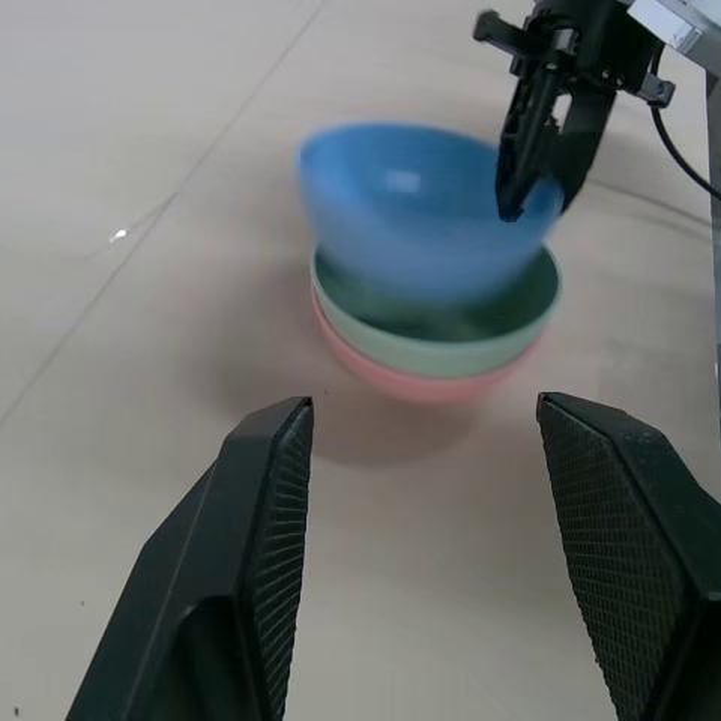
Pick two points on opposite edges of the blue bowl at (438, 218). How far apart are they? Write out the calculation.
Physical size ≈ 12.9 cm
Edges: (302, 147), (527, 266)
Size in the image = √((527 - 302)² + (266 - 147)²) = 255 px
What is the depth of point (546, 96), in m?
0.277
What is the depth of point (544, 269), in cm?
31.0
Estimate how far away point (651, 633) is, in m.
0.063
